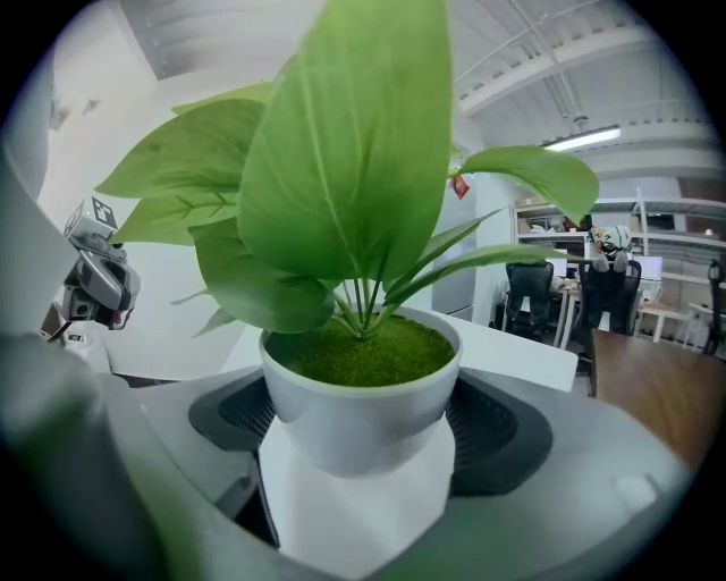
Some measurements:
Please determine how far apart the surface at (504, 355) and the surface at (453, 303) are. 0.7 m
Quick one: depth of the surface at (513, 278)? 1.4 m
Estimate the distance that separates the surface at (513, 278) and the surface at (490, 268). 0.3 m
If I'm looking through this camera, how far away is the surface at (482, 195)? 1.4 m
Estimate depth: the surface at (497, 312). 1.9 m
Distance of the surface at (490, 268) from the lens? 1.6 m
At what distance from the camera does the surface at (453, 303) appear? 0.9 m
